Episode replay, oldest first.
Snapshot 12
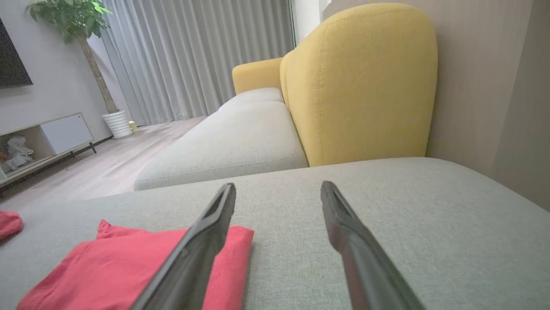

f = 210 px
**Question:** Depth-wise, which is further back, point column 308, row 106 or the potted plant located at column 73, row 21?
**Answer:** potted plant located at column 73, row 21

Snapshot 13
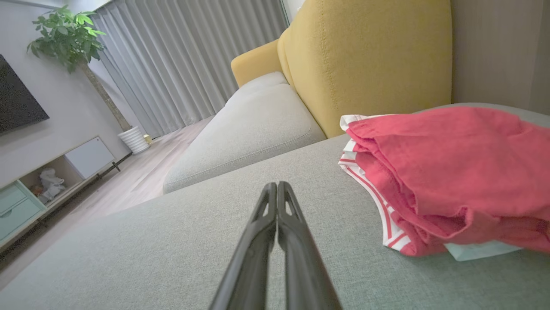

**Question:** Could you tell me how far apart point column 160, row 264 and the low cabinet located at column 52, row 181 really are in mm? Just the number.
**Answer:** 2779

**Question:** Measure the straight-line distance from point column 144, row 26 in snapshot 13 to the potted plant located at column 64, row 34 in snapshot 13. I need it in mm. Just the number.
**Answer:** 1086

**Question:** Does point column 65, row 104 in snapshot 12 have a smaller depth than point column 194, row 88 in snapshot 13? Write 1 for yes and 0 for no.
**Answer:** 1

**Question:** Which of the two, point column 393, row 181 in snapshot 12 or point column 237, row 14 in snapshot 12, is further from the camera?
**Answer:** point column 237, row 14 in snapshot 12

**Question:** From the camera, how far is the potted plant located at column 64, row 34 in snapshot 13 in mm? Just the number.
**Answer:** 2394

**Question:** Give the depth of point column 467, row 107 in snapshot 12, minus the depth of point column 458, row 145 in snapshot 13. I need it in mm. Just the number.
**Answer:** 268

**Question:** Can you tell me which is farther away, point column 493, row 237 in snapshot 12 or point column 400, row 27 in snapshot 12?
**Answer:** point column 400, row 27 in snapshot 12

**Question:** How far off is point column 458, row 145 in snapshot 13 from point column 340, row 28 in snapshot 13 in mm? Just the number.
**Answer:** 387

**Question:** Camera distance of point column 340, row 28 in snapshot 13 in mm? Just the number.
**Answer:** 435

